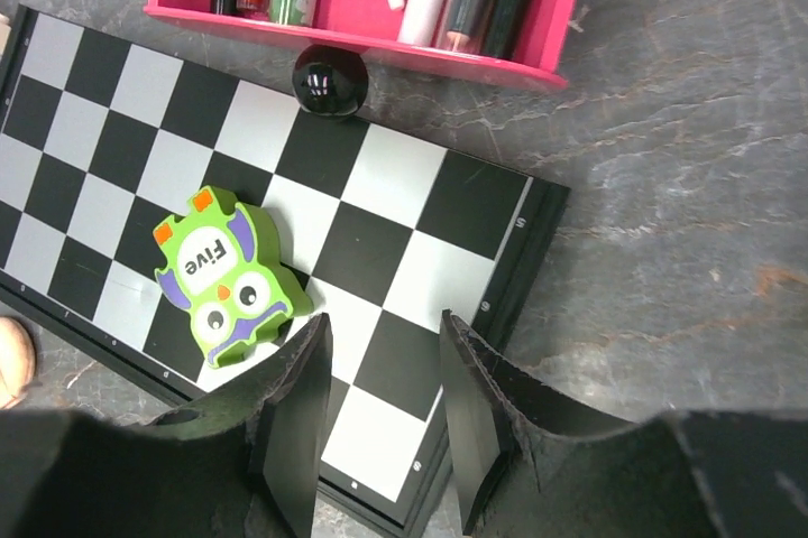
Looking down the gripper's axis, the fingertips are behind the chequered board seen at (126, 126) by 13.2 centimeters.
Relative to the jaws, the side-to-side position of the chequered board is 13.4 centimeters to the left.
